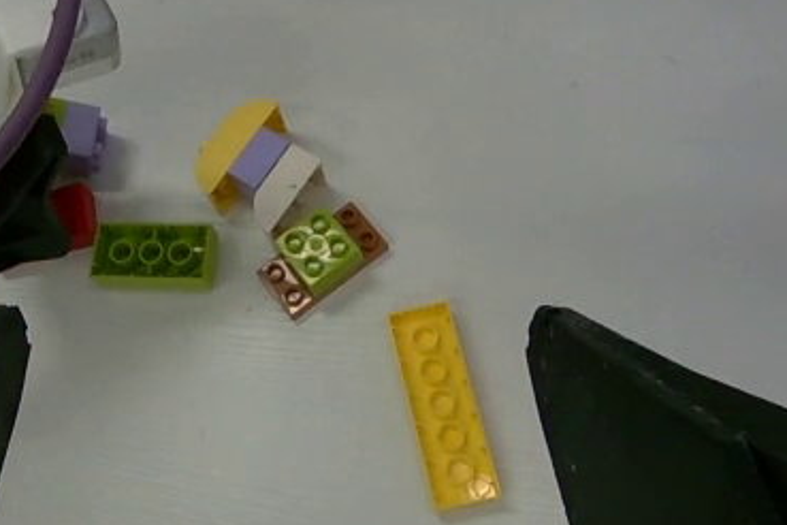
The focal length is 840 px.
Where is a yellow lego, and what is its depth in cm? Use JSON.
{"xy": [461, 474], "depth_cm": 38.6}
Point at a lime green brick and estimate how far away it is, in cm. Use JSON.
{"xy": [173, 257], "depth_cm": 44.2}
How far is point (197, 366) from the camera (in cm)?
43.4
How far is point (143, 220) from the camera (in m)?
0.471
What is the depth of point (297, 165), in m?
0.434
